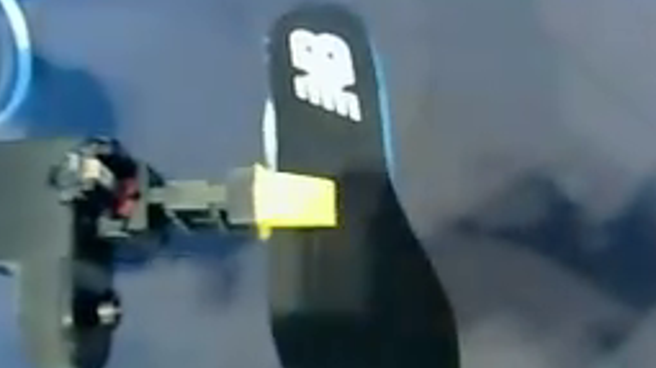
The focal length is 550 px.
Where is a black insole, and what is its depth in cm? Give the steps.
Location: (356, 294)
Edge pixels: (269, 273), (410, 231)
Size in pixels = sqrt((410 - 269)^2 + (273 - 231)^2) = 147 px
Real size ≈ 7.1 cm
Depth = focal length * real size / size in pixels = 550 * 7.1 / 147 = 26.6 cm
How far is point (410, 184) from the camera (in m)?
0.482
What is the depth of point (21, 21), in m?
0.597
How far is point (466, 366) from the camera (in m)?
0.474
